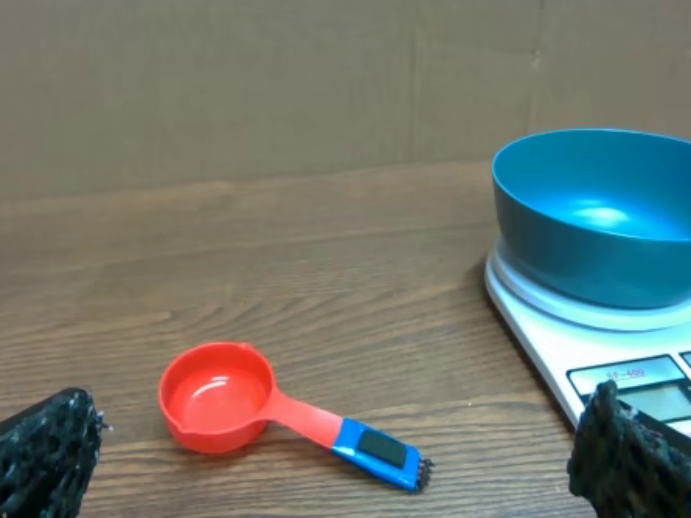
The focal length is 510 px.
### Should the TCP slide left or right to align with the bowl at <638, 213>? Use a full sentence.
Aligning the TCP with the bowl requires a shift to the right.

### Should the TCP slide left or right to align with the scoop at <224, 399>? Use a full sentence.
Aligning the TCP with the scoop at <224, 399> requires a shift to the left.

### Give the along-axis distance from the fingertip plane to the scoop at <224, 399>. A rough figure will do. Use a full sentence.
Projected onto the approach axis, the distance from the fingertips to the scoop at <224, 399> comes to 156 mm.

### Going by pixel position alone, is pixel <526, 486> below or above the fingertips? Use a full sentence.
Pixel <526, 486> appears below the fingertips in the image.

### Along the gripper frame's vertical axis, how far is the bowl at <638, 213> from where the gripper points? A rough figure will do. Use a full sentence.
The up/down offset of the bowl at <638, 213> from the tool axis, in the end effector's frame, is 81 mm down.

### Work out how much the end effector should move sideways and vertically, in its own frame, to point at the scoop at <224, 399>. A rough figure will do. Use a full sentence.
The alignment correction needed for the scoop at <224, 399> in the gripper's frame is 71 mm to the left and 144 mm down.

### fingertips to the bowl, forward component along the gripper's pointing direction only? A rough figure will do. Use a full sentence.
Measured along the approach axis, the fingertips are short of the bowl by 290 mm.

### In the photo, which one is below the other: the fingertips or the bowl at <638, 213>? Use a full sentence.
In the photo, the fingertips are below the bowl at <638, 213>.

